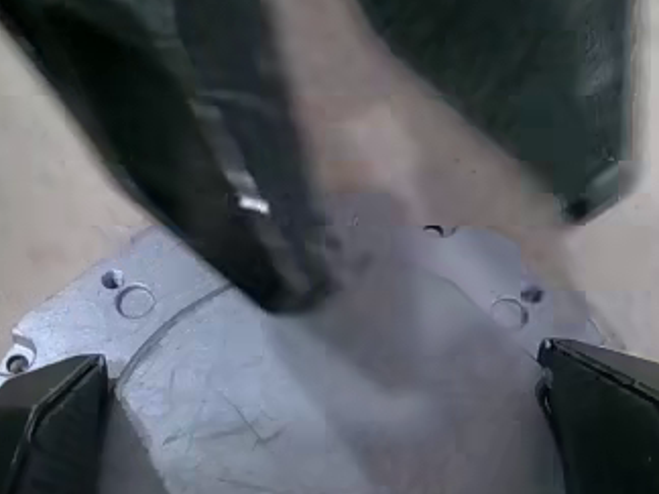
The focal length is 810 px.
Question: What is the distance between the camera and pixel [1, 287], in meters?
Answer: The depth is 0.124 m.

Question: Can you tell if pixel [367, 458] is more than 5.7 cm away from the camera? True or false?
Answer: True.

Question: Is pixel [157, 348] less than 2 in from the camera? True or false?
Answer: False.

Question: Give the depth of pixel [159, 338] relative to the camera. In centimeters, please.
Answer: It's about 10.2 cm away.

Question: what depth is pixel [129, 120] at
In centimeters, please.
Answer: Roughly 6.0 cm from the viewpoint.

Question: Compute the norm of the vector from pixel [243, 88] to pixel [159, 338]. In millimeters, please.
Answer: About 52 mm apart.

